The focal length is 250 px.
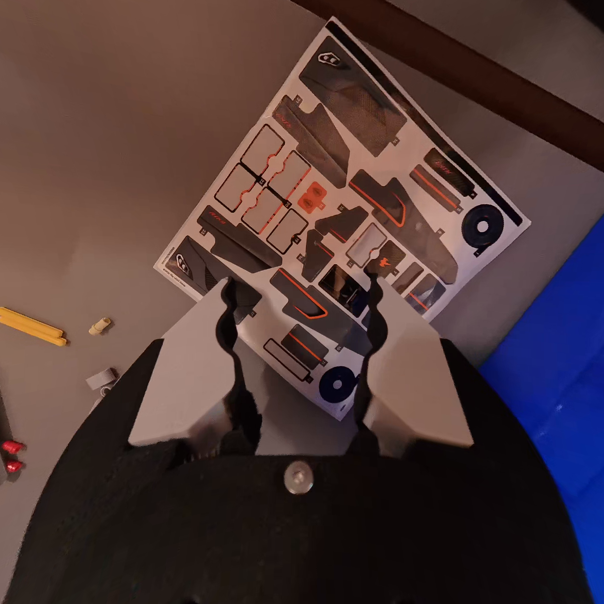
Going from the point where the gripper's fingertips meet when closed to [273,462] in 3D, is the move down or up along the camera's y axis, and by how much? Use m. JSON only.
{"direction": "down", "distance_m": 0.048}

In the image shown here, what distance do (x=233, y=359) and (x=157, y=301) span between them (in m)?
0.104

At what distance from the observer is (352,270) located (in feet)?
0.494

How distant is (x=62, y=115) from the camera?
139 mm

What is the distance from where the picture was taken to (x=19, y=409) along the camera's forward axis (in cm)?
16.9

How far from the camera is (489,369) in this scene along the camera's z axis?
0.151 m

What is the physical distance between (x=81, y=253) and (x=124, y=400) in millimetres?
132

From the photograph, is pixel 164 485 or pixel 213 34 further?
pixel 213 34

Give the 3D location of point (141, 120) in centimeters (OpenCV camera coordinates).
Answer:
(-8.8, -10.0, 13.9)

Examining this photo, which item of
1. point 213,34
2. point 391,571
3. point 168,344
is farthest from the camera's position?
point 213,34

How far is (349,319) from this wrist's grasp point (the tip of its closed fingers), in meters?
0.039

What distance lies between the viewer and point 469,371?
7.7cm

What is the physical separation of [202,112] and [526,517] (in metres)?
0.196

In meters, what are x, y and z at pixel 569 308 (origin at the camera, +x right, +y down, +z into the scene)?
(0.135, 0.003, 0.128)

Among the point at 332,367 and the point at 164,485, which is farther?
the point at 332,367

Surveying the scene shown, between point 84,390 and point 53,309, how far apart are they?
2.19 inches

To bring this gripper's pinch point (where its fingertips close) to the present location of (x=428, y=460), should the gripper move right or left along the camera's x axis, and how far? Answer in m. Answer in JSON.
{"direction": "right", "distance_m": 0.028}

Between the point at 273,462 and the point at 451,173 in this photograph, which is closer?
the point at 273,462

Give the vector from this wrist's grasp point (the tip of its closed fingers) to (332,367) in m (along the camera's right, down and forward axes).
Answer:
(0.019, 0.056, 0.009)

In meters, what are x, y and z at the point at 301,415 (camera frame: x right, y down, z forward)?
(0.000, 0.075, 0.167)

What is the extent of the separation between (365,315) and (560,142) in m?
0.140

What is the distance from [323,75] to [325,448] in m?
0.222

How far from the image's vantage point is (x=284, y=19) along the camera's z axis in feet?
0.428

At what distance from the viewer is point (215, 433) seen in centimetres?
6.7

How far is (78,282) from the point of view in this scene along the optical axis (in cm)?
15.5

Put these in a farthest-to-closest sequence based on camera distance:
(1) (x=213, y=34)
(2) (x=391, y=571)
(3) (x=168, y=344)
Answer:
(1) (x=213, y=34), (3) (x=168, y=344), (2) (x=391, y=571)

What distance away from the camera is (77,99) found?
0.452 feet
